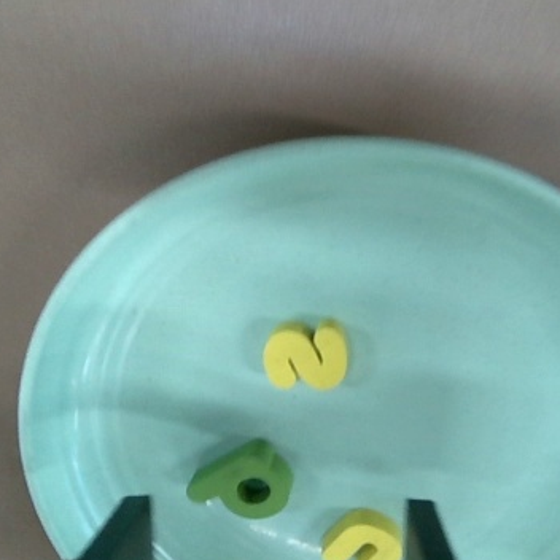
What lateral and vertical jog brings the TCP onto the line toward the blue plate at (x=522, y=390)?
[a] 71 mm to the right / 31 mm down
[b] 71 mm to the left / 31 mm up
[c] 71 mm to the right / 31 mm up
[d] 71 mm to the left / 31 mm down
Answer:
c
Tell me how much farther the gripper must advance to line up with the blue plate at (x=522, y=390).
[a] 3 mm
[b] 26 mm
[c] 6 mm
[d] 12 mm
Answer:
b
